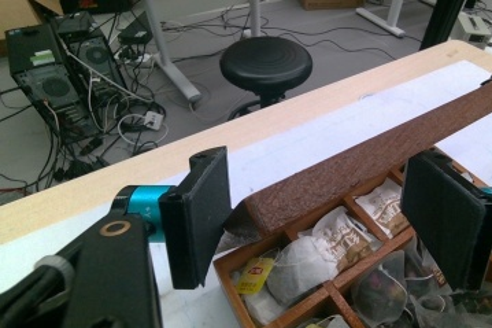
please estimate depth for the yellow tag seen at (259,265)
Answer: about 23.5 cm
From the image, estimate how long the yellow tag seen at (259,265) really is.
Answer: about 2.8 cm
